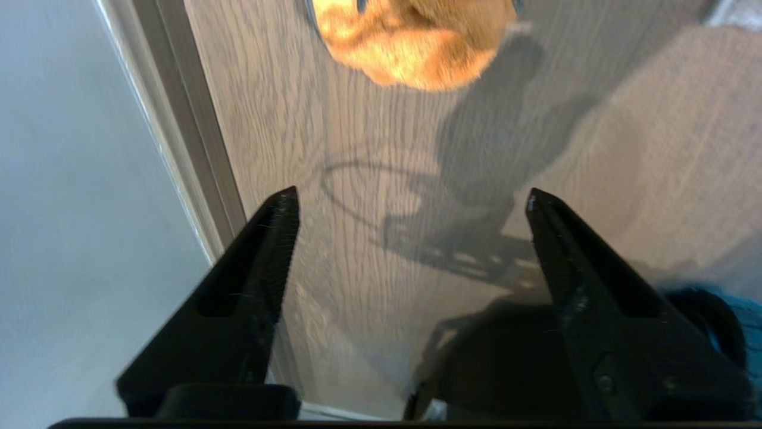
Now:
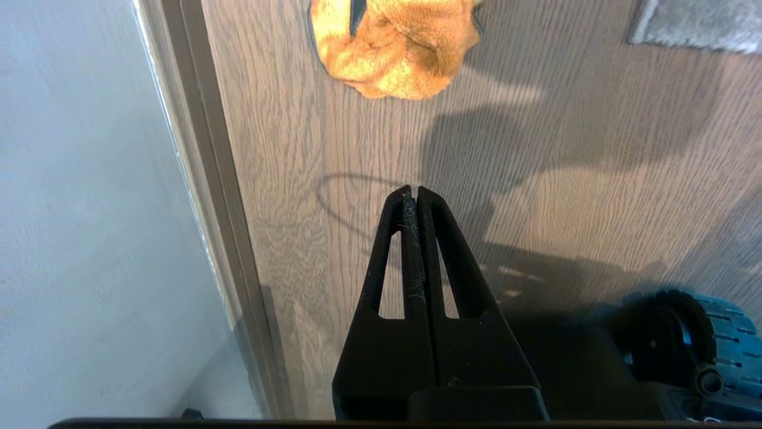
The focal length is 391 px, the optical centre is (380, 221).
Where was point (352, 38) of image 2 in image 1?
[360, 14]
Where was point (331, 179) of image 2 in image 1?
[336, 169]
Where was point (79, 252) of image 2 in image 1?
[52, 279]
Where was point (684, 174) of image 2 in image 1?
[738, 174]
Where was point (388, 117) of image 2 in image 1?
[401, 104]
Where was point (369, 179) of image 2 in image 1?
[377, 169]
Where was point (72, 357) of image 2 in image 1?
[59, 386]
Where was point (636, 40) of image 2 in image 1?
[712, 22]
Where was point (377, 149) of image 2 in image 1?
[387, 139]
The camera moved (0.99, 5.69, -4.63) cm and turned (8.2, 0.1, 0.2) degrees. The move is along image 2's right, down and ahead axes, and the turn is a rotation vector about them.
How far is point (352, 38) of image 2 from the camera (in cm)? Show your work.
Same point in image 1: (360, 14)
Lens distortion: small
Without the rotation = (360, 14) rotated by (-8.2, -0.1, -0.2) degrees = (360, 81)
Disparity in y = 81 - 38 = 43 px
Pixels from centre = 81 - 221 = -140 px
Depth = (focal length × move down - pixels from centre × move ahead) / disparity = (391 × 5.69 - (-140) × (-4.63)) / 43 = (2224.79 - 648.2) / 43 = 1576.59 / 43 = 36.7 cm
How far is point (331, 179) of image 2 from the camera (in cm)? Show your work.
Same point in image 1: (336, 169)
Lens distortion: small
Without the rotation = (336, 169) rotated by (-8.2, -0.1, -0.2) degrees = (336, 225)
Disparity in y = 225 - 179 = 46 px
Pixels from centre = 225 - 221 = 4 px
Depth = (focal length × move down - pixels from centre × move ahead) / disparity = (391 × 5.69 - 4 × (-4.63)) / 46 = (2224.79 - (-18.52)) / 46 = 2243.31 / 46 = 48.8 cm
